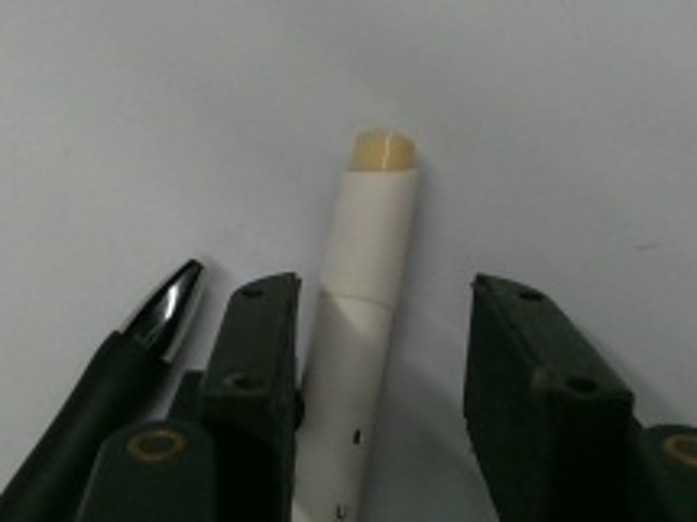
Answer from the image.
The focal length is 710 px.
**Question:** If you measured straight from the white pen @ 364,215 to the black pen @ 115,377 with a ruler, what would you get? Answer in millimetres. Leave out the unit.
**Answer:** 46

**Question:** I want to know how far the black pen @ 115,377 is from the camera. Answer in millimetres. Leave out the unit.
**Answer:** 107

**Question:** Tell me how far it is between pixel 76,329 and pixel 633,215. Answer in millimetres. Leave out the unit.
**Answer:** 98

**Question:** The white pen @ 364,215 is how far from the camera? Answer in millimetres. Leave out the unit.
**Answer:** 106

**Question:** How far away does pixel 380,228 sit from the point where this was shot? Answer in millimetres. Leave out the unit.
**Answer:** 106

